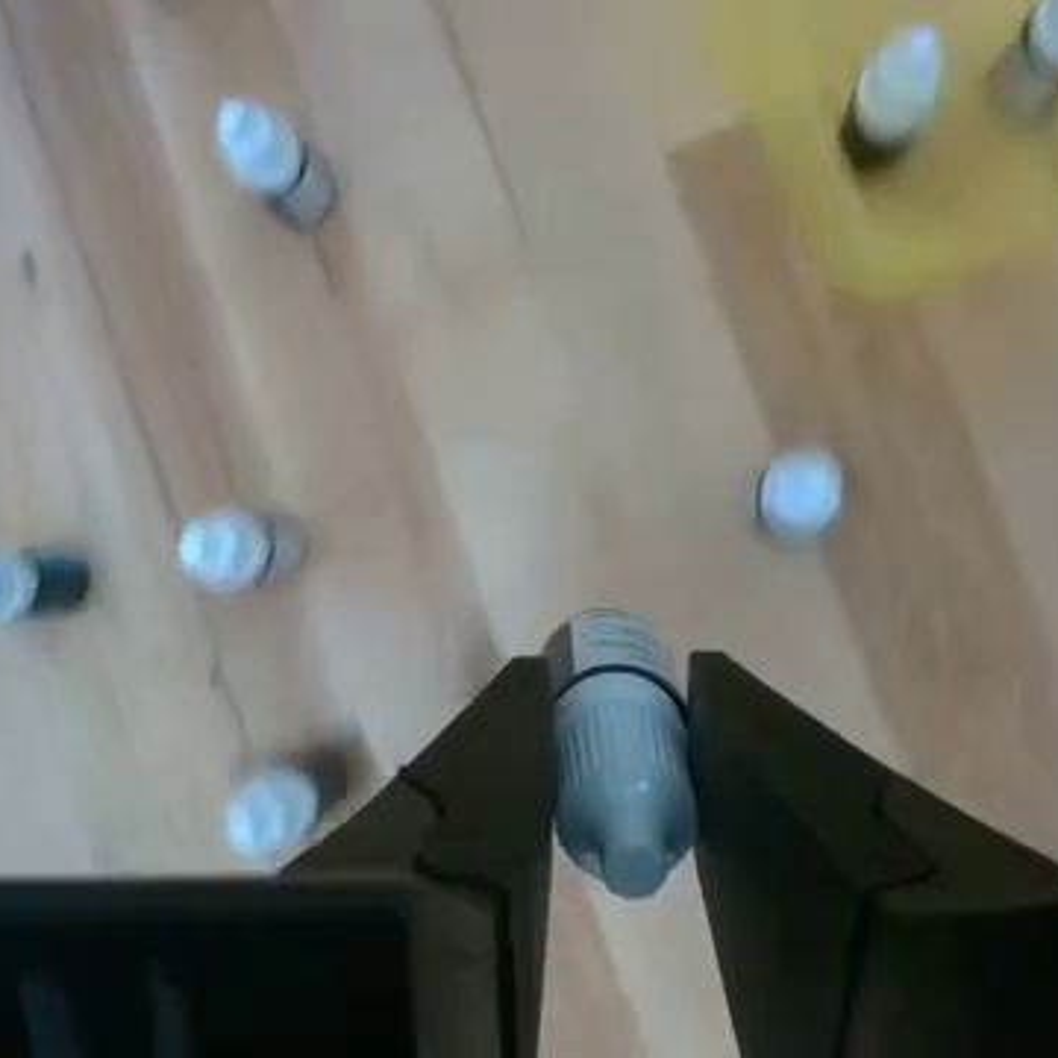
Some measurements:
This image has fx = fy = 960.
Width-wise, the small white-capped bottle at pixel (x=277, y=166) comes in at 18mm.
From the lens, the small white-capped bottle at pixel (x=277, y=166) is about 235mm away.
